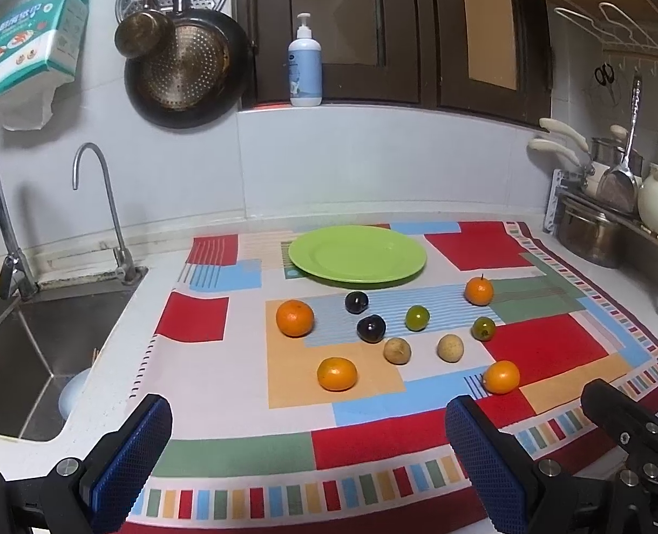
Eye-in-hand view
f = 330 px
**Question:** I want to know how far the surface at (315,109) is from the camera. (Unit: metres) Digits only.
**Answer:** 0.549

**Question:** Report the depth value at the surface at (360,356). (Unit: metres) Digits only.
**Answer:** 0.331

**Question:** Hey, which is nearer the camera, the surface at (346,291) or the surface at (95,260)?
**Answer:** surface at (346,291)

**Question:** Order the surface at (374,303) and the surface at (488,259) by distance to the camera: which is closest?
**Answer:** surface at (374,303)

